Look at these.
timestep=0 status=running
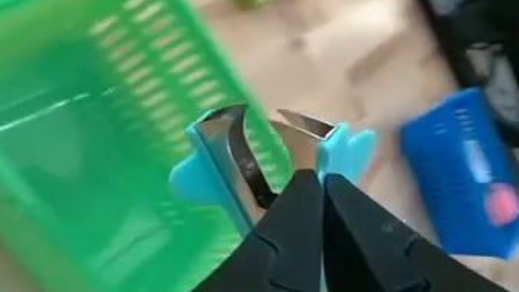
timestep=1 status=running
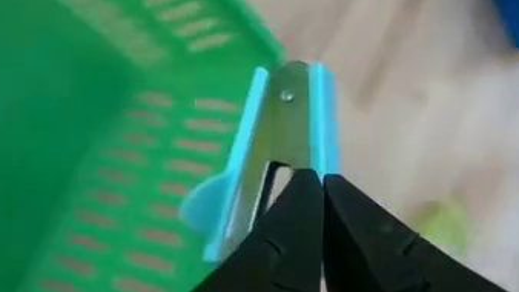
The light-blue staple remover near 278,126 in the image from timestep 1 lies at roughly 13.3 cm from the camera.
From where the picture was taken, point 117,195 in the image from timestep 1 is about 16.7 cm away.
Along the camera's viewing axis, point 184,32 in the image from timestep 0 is 23.0 cm out.
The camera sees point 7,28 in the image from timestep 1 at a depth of 15.7 cm.
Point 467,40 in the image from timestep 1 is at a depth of 34.7 cm.
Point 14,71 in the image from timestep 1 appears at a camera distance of 15.8 cm.
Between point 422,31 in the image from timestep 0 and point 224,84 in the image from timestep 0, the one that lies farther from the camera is point 422,31 in the image from timestep 0.
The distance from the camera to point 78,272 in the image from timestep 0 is 16.6 cm.
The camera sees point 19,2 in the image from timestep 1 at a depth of 16.0 cm.
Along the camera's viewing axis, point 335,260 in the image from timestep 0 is 8.6 cm out.
